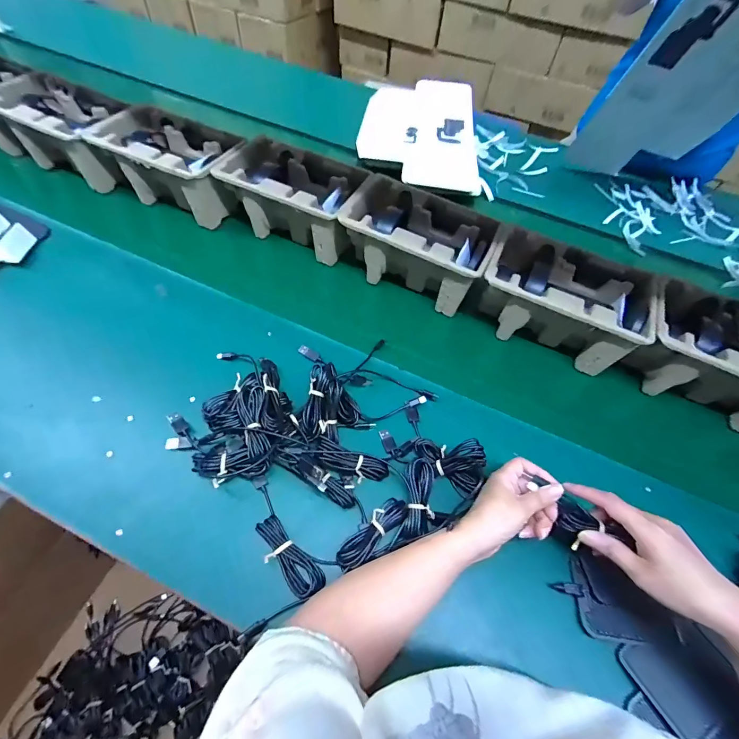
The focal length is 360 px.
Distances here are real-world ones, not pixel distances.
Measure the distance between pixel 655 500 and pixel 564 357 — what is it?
0.227 metres

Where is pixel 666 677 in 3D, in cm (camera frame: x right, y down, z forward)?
(27.8, 28.8, 34.0)

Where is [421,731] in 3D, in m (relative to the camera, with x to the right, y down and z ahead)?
(0.029, 0.198, 0.199)

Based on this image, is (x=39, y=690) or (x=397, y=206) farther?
(x=39, y=690)

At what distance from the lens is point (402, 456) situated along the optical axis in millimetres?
449

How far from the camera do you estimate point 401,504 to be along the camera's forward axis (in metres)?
0.400

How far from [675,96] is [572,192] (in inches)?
8.81

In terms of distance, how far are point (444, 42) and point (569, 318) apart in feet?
5.630

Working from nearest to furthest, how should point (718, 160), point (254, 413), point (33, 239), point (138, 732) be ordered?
point (254, 413), point (33, 239), point (138, 732), point (718, 160)

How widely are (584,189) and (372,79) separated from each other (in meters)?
1.452

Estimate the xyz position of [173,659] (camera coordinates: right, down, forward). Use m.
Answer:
(-0.371, 0.549, 0.687)

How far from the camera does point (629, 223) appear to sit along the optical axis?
74.3 centimetres

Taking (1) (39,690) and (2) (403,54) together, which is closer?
(1) (39,690)

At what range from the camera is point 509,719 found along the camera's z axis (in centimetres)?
21.3

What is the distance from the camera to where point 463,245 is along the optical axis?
1.808 feet

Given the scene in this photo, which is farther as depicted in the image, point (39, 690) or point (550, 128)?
point (550, 128)

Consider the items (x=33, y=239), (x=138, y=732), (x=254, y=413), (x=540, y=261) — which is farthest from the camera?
(x=138, y=732)

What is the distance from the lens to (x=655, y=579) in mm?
319

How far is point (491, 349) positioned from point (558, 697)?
0.454 m

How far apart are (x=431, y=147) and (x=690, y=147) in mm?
566

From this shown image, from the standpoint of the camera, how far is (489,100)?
1685 millimetres

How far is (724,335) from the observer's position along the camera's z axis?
0.468 meters

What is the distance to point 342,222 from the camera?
0.534 metres
